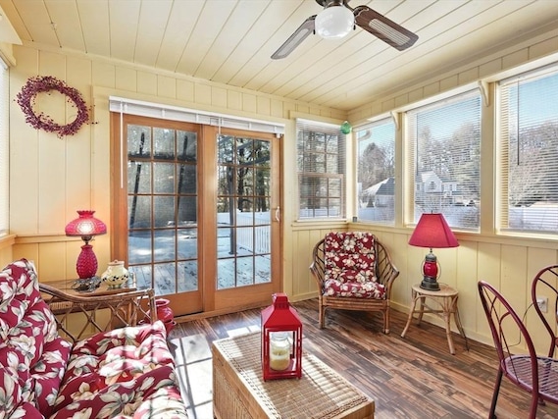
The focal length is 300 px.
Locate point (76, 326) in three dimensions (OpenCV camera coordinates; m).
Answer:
(-1.74, 1.00, 2.58)

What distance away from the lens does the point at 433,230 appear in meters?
2.58

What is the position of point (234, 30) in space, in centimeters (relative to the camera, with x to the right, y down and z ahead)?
(-33, -133, 223)

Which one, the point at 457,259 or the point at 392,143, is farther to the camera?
the point at 392,143

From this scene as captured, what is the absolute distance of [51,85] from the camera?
2.48m

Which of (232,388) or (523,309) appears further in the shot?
(523,309)

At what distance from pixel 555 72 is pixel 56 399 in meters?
3.64

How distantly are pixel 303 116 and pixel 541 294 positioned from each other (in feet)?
9.55

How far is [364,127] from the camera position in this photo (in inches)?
152

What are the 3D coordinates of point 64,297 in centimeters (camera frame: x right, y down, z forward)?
(-131, 54, 184)

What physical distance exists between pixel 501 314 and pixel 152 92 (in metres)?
3.71

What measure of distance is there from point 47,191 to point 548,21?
4.03m

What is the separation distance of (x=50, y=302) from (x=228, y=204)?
1.81m

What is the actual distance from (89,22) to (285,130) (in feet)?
6.85

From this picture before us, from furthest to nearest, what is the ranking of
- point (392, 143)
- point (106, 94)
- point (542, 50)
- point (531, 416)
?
point (392, 143) > point (106, 94) > point (542, 50) > point (531, 416)

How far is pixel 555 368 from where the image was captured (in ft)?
4.84

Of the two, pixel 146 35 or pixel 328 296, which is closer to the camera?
pixel 146 35

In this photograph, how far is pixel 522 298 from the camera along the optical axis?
7.68 feet

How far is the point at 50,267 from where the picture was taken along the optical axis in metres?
2.51

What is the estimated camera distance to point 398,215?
132 inches

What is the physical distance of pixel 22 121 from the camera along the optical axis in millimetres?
2400

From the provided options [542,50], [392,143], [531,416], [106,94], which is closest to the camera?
[531,416]

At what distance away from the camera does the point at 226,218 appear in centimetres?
333
